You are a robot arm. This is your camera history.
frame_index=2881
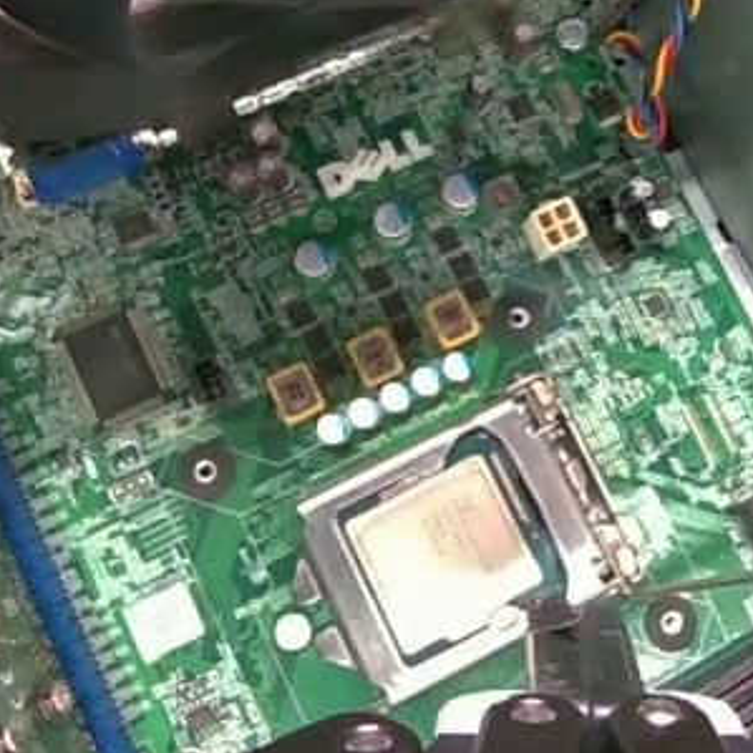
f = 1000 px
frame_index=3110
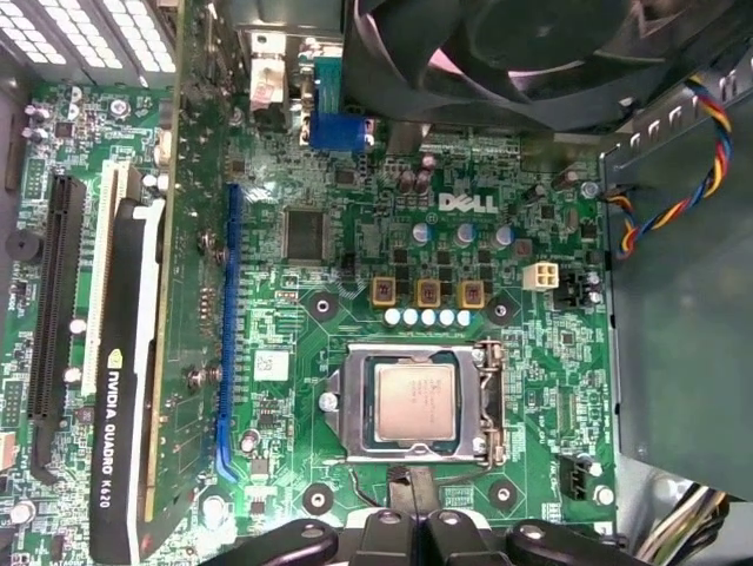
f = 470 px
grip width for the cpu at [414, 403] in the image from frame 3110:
3 cm.
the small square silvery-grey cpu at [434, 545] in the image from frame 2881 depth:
21 cm.
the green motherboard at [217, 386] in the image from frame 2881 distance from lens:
21 cm.
